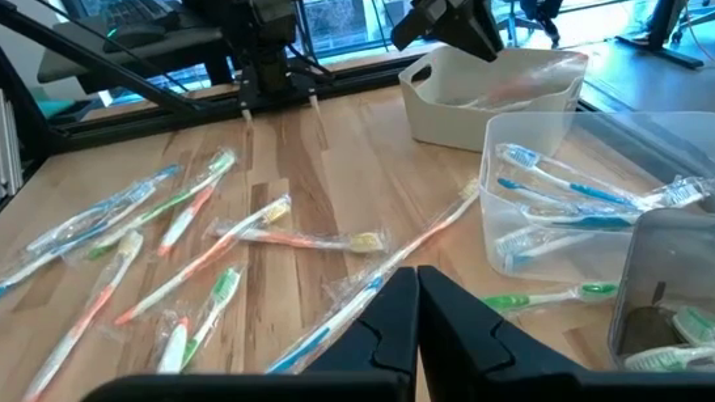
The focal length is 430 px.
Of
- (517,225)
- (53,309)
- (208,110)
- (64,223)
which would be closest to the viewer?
(517,225)

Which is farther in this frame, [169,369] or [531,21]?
[531,21]

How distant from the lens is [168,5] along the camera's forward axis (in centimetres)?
104.8

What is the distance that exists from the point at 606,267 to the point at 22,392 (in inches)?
17.50

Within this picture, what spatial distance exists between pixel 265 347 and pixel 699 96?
9.283ft

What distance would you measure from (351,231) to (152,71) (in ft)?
2.221

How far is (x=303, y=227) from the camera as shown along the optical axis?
1.406 feet

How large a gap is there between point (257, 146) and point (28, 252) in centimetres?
27.8

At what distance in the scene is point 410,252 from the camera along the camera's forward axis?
37.4 centimetres

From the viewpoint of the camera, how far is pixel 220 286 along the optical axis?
1.209 ft

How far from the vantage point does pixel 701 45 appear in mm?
2796

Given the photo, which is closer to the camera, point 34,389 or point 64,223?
point 34,389

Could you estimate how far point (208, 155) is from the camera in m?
0.594

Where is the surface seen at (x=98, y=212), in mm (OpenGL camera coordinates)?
(-287, -13, -489)

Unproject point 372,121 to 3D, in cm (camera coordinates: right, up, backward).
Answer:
(2.2, 11.3, -60.7)

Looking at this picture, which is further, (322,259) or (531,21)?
(531,21)

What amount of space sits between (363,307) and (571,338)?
150 mm

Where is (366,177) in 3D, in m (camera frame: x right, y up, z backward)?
(0.011, 0.027, -0.488)

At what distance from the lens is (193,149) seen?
2.010 ft

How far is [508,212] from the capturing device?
1.163 ft

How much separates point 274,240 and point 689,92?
279.6 cm

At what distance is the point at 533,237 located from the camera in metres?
0.341

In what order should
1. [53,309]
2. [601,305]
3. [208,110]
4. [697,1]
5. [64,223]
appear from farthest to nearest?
[697,1]
[208,110]
[64,223]
[53,309]
[601,305]
